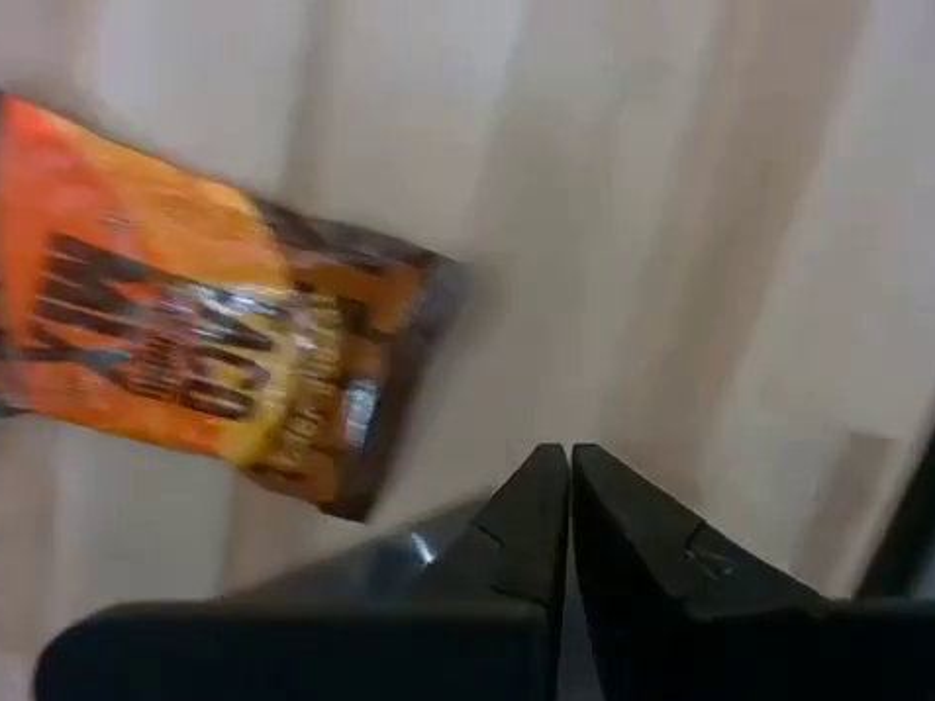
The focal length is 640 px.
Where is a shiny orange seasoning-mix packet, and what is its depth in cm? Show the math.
Location: (116, 300)
Opposite edges: (95, 427), (191, 172)
Size in the image = √((191 − 95)² + (427 − 172)²) = 272 px
Actual size ≈ 6.6 cm
Distance from the camera = focal length × actual size ÷ size in the image = 640 × 6.6 ÷ 272 = 15.5 cm
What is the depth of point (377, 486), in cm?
17.7
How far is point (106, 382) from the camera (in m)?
0.150
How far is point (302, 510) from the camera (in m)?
0.179
